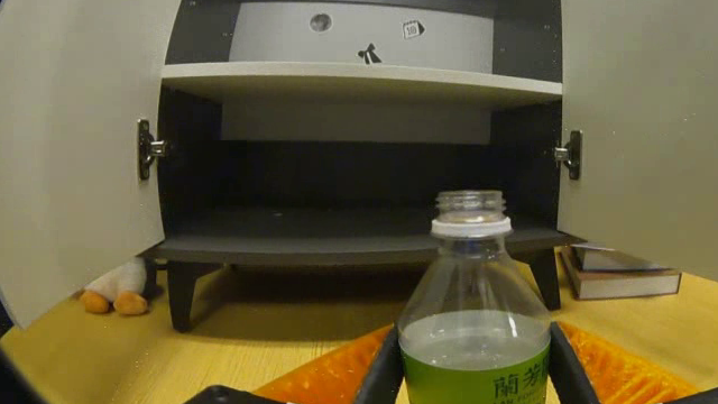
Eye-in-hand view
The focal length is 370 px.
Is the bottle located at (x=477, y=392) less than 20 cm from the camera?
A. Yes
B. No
A
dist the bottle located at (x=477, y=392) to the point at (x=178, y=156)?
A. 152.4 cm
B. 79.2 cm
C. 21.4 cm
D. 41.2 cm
D
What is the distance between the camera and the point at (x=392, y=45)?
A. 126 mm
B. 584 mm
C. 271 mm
B
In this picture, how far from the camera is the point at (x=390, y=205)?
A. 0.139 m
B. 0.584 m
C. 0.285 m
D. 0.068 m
B
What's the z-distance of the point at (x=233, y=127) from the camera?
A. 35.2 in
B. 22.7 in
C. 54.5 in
B
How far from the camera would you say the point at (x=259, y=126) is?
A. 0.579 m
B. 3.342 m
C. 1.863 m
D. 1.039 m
A
